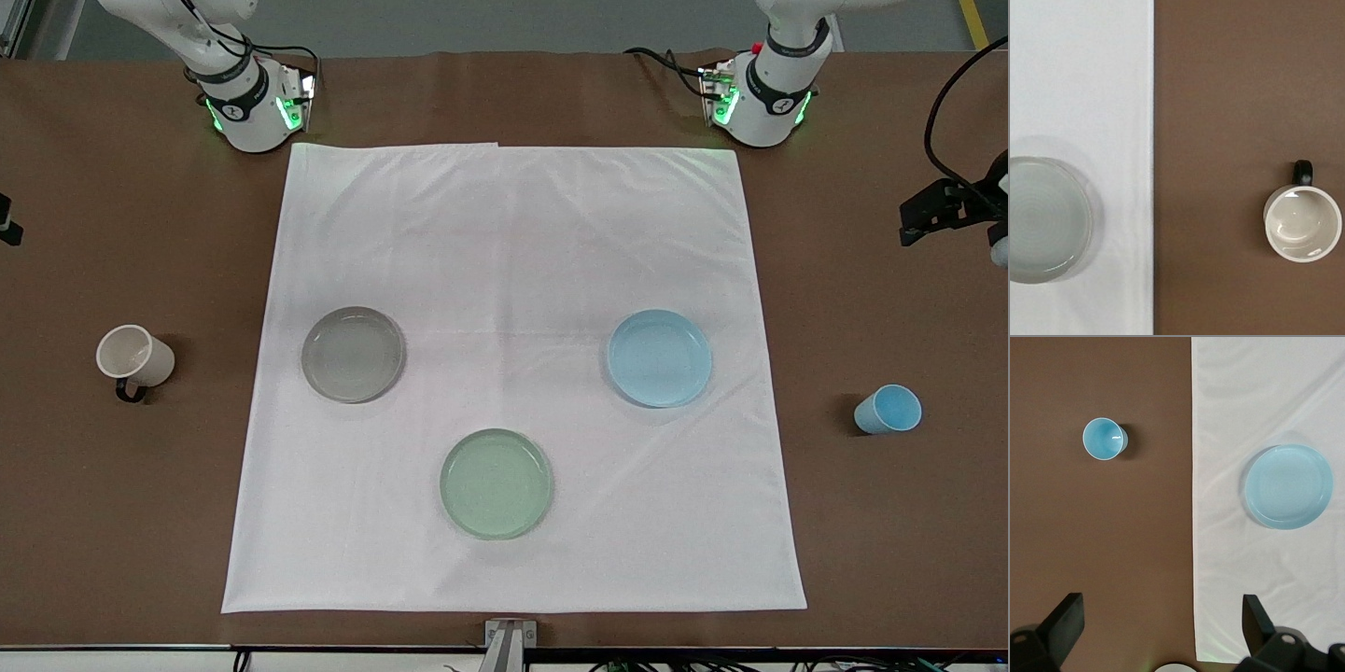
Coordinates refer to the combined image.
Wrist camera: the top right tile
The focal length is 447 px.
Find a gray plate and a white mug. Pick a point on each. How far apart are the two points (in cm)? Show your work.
Gray plate: pixel (1028, 219), depth ~ 64.3 cm
White mug: pixel (1304, 221), depth ~ 63.1 cm
Offset in the image plane ~ 39.6 cm
Depth offset = 64.3 - 63.1 = 1.2 cm
Total distance = sqrt(offset in the image plane**2 + depth offset**2) = sqrt(39.6**2 + 1.2**2) = 39.6 cm
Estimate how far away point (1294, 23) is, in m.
0.602
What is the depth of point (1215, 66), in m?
0.614
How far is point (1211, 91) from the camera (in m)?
0.618
